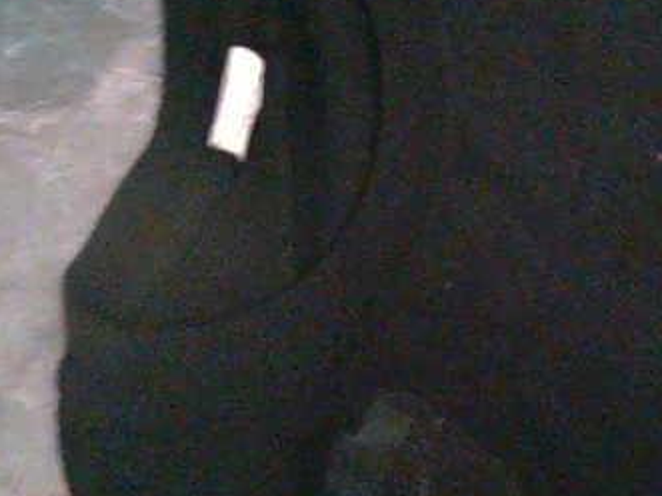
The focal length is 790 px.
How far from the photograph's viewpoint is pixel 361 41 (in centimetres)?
26.4

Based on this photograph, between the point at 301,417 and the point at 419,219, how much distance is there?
76 millimetres

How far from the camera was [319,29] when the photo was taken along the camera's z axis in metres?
0.261

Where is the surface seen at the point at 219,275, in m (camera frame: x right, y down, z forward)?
(-0.035, 0.009, 0.252)

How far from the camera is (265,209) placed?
0.256 metres

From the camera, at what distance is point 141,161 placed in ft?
0.827

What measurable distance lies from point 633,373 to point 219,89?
17.2cm

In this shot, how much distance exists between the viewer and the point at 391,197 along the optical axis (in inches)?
10.36

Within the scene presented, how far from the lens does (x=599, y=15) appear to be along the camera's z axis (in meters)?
0.282

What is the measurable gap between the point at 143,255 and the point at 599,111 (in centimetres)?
16.6

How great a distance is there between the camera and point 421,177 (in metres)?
0.265

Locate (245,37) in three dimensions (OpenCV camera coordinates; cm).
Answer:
(-2.7, -6.7, 25.5)

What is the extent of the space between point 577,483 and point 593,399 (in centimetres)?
2.9

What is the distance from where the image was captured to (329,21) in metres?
0.262

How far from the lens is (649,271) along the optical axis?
0.904 ft

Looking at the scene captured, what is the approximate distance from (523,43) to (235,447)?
0.555 ft

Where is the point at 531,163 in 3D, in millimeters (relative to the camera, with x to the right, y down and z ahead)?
(71, -30, 272)

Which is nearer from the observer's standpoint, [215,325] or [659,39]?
[215,325]

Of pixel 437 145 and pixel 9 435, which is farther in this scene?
pixel 437 145

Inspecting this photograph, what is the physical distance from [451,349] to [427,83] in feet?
0.298
